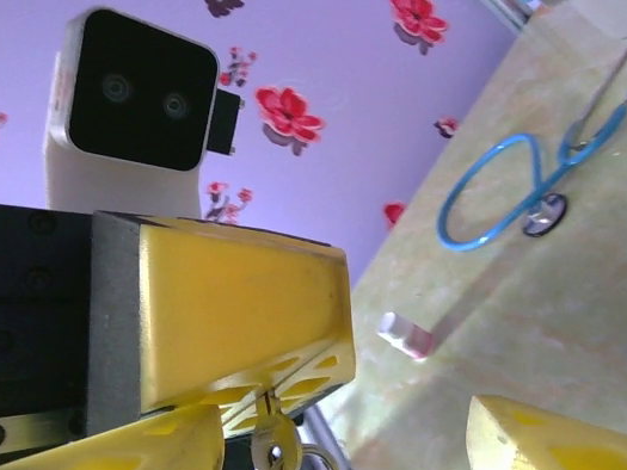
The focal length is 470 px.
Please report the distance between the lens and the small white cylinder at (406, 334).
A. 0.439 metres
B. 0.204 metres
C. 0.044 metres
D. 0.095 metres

A. 0.439 metres

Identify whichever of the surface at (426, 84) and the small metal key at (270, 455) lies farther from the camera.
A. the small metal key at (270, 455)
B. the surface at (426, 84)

B. the surface at (426, 84)

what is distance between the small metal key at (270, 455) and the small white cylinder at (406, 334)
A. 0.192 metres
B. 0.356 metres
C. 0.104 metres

B. 0.356 metres

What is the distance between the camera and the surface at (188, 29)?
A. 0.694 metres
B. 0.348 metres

A. 0.694 metres

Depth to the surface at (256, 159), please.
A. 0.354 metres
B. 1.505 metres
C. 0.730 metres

C. 0.730 metres

